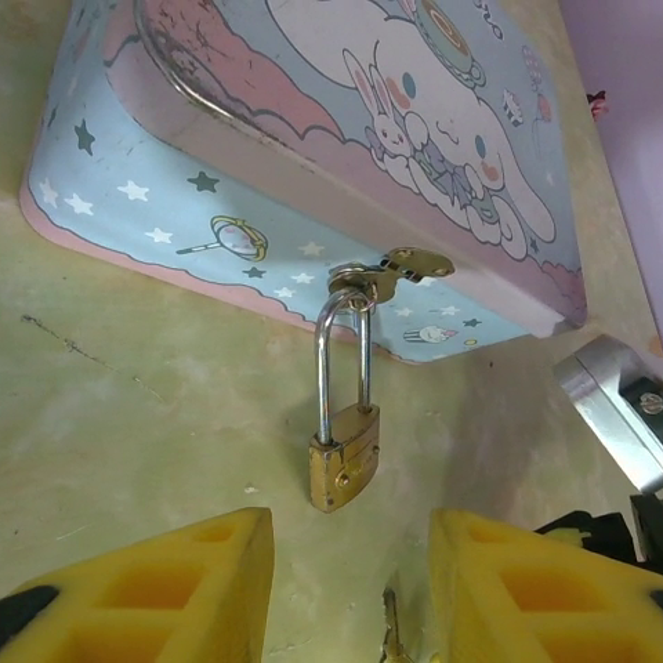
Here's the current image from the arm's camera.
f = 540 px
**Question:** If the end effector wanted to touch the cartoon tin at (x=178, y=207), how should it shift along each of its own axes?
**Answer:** Left 2 inches, then up 1 inch, then forward 2 inches

